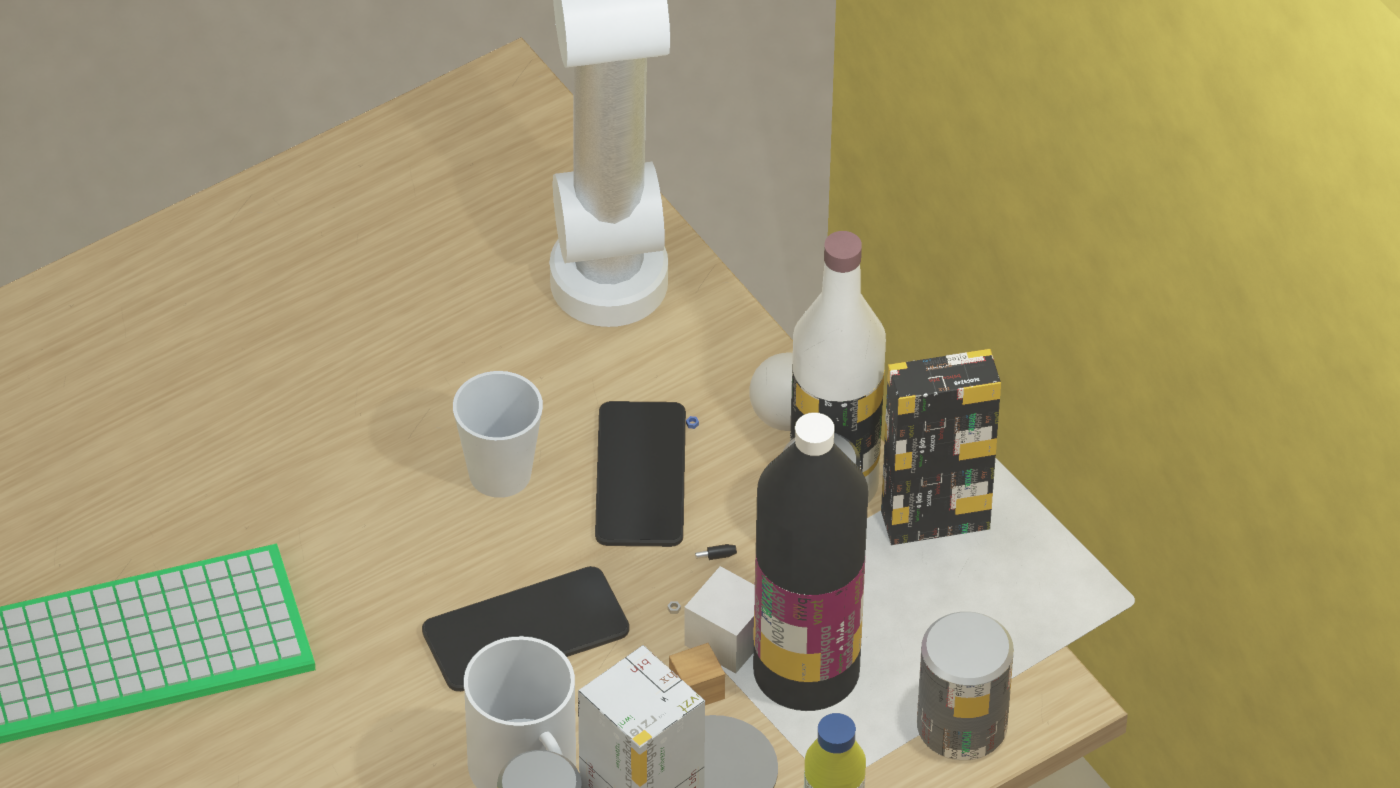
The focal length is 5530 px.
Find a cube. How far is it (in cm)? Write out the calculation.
Location: (722, 618)
Edge pixels: (710, 645), (746, 581)
Size in the image = √((746 - 710)² + (645 - 581)²) = 73 px
Physical size ≈ 6.1 cm
Depth = focal length × physical size / size in the image = 5530 × 6.1 / 73 = 462.1 cm
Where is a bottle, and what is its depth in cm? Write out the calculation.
Location: (835, 755)
Edge pixels: (807, 750), (862, 750)
Size in the image = 862 - 807 = 55 px
Physical size ≈ 4.3 cm
Depth = focal length × physical size / size in the image = 5530 × 4.3 / 55 = 432.3 cm
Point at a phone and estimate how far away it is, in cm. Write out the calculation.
Location: (531, 612)
Edge pixels: (434, 658), (616, 598)
Size in the image = √((616 - 434)² + (658 - 598)²) = 192 px
Physical size ≈ 16.1 cm
Depth = focal length × physical size / size in the image = 5530 × 16.1 / 192 = 463.7 cm
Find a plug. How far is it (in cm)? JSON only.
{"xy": [717, 552], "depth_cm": 460.2}
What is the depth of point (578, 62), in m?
4.491
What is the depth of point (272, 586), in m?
4.572
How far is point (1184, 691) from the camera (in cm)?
527.3
